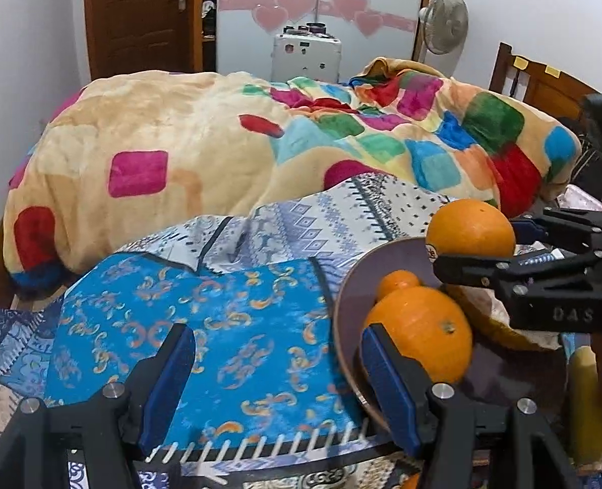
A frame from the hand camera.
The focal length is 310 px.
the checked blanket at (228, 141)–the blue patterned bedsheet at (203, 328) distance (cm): 33.4
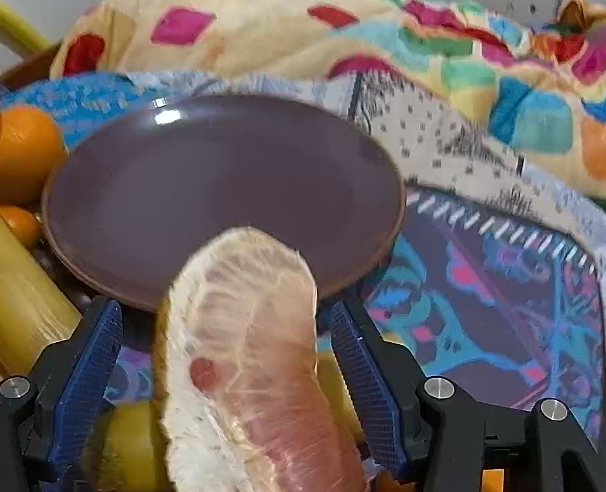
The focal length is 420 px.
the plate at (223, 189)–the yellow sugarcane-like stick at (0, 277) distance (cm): 13.3
